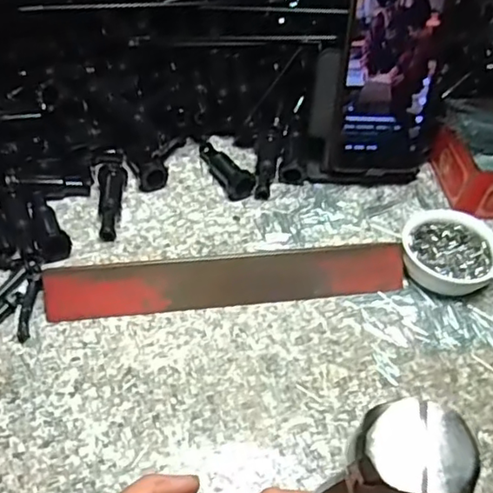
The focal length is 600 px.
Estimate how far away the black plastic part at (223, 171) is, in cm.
51.0
